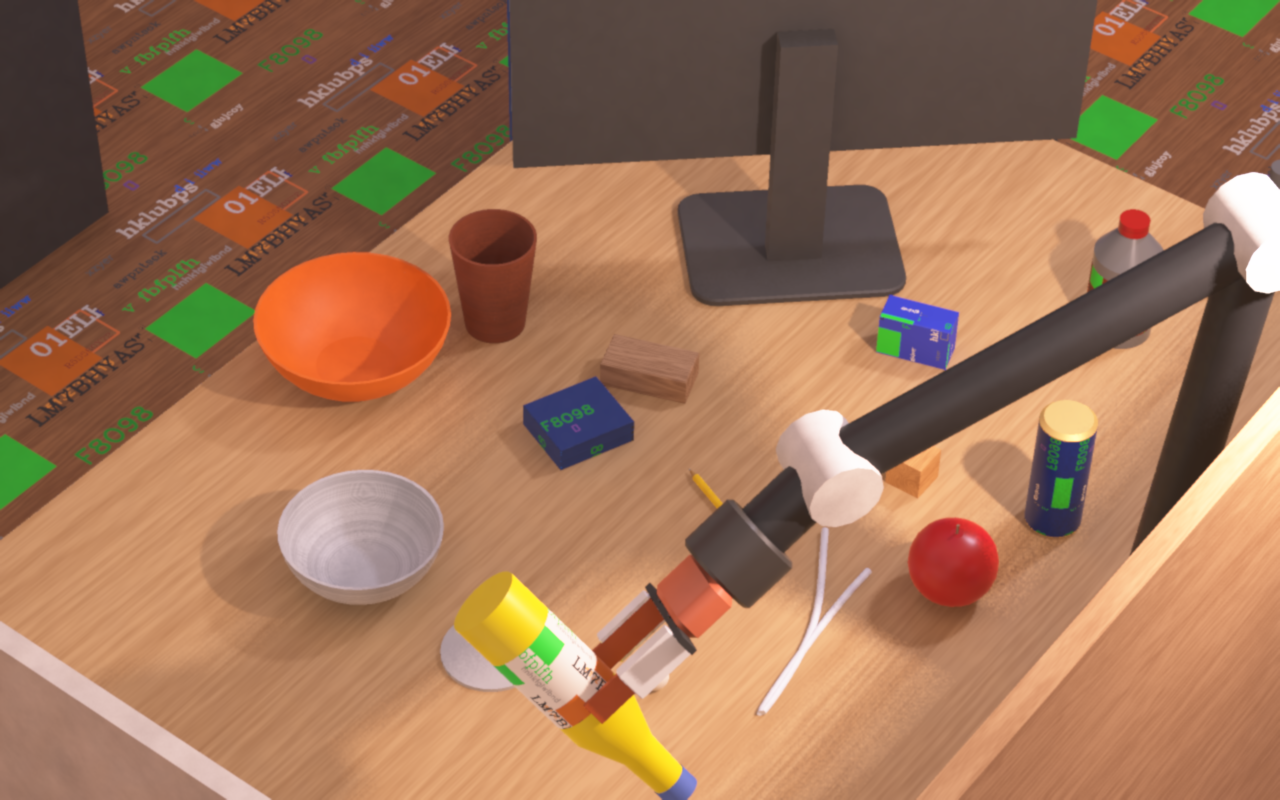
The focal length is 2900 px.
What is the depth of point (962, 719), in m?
2.529
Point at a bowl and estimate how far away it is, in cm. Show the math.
Location: (352, 325)
Edges: (254, 327), (448, 327)
Apparent span = 448 - 254 = 194 px
Physical span ≈ 18.7 cm
Distance from the camera = focal length × physical span / apparent span = 2900 × 18.7 / 194 = 279.5 cm
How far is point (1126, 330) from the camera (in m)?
2.156
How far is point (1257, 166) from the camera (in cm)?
424.3
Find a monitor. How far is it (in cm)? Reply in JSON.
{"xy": [789, 112], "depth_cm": 281.6}
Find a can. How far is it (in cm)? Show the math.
Location: (1060, 468)
Edges: (1032, 464), (1089, 473)
Apparent span = √((1089 - 1032)² + (473 - 464)²) = 58 px
Physical span ≈ 5.2 cm
Distance from the camera = focal length × physical span / apparent span = 2900 × 5.2 / 58 = 260.0 cm
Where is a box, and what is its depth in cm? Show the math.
Location: (917, 332)
Edges: (879, 322), (955, 342)
Apparent span = √((955 - 879)² + (342 - 322)²) = 79 px
Physical span ≈ 7.7 cm
Distance from the camera = focal length × physical span / apparent span = 2900 × 7.7 / 79 = 282.7 cm
